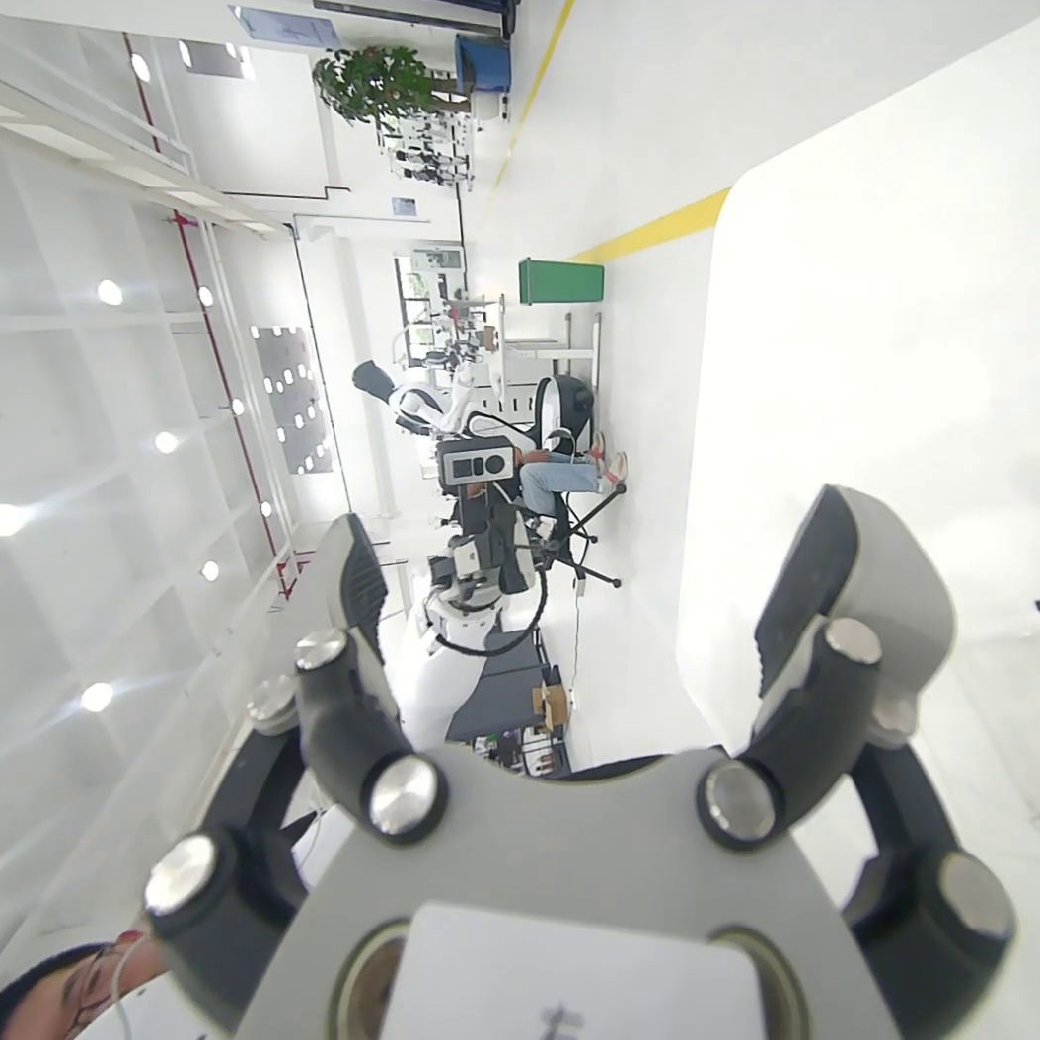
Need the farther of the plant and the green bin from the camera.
The plant
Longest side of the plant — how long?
3.6 ft
